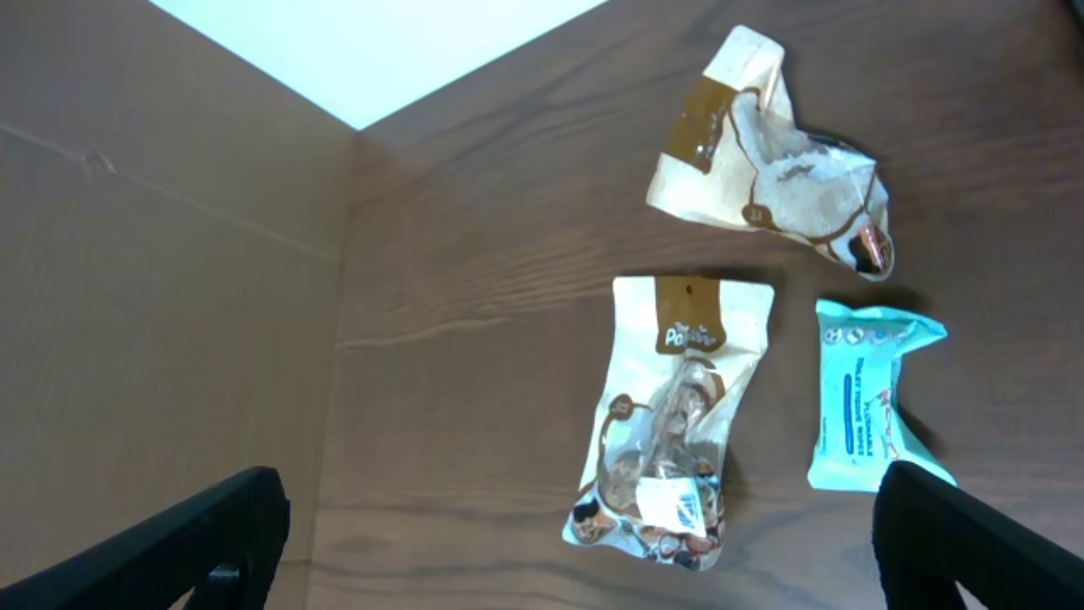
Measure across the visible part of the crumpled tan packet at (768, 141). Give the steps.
Actual size ≈ 16.1 cm
Opposite edges: (681, 112), (880, 178)
Apparent size = sqrt((880 - 681)^2 + (178 - 112)^2) = 210 px
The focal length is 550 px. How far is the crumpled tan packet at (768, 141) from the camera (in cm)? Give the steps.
Distance from the camera = focal length * actual size / apparent size = 550 * 16.1 / 210 = 42.2 cm
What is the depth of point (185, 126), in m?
0.619
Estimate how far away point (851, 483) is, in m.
0.352
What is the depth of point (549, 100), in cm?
62.1
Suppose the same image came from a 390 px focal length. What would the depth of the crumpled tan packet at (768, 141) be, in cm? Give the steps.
Distance from the camera = focal length * actual size / apparent size = 390 * 16.1 / 210 = 29.9 cm
